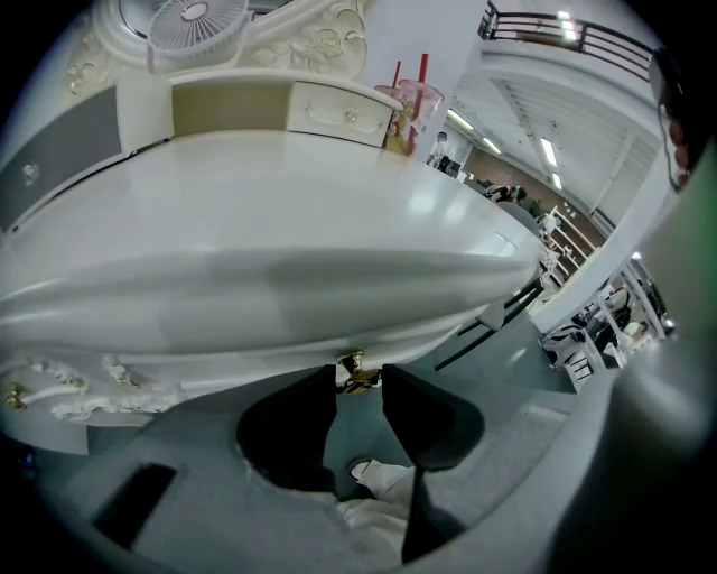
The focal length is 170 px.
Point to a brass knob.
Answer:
(354, 380)

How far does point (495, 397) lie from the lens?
2.604 ft

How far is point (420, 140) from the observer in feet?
0.859

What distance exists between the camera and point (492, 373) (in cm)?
90.9

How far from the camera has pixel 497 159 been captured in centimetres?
364.4

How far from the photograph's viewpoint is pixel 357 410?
0.639 meters

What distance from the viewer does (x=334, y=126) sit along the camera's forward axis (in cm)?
20.5

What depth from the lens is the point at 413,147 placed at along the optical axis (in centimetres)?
26.9

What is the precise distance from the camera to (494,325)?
1.687 ft
